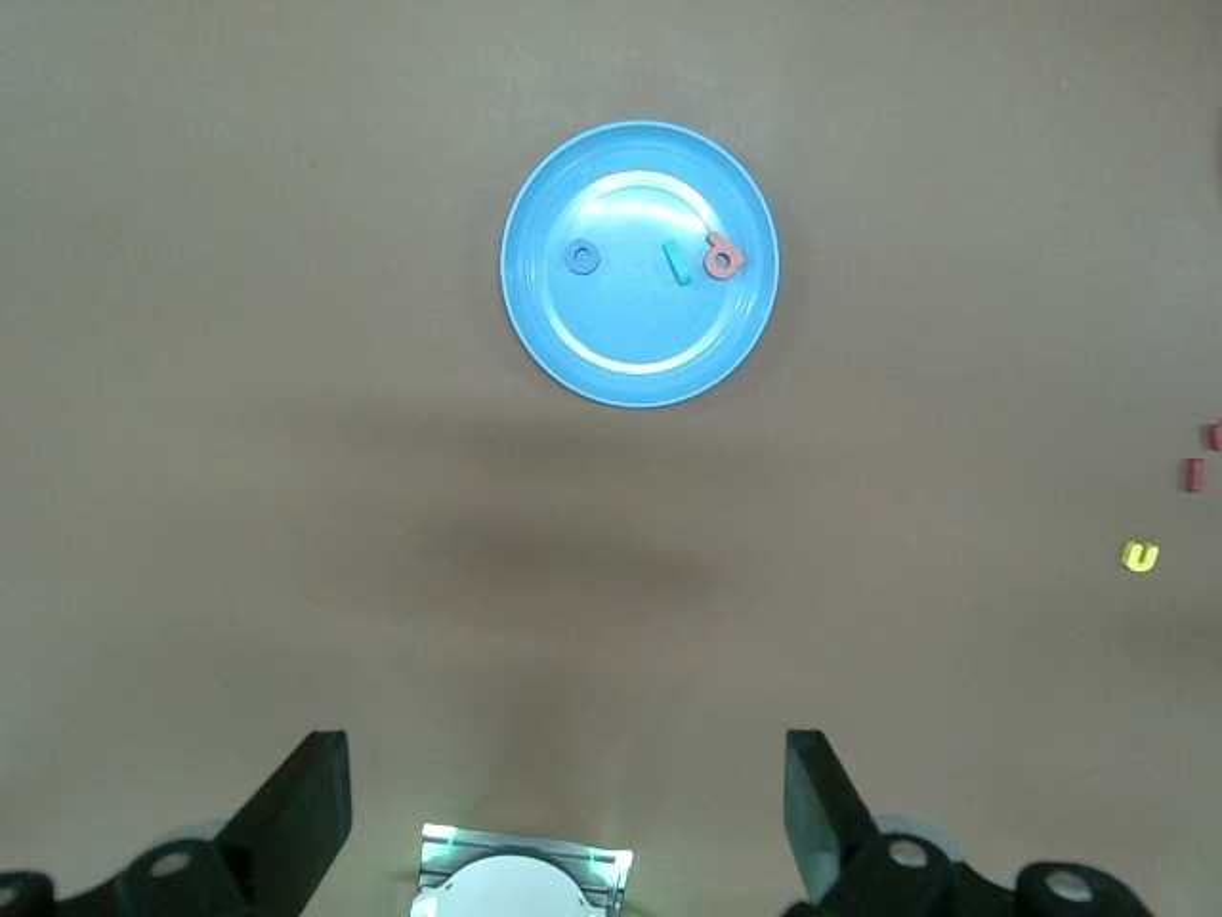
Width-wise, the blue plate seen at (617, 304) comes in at 197 millimetres.
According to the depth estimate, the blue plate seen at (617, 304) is 547 millimetres from the camera.
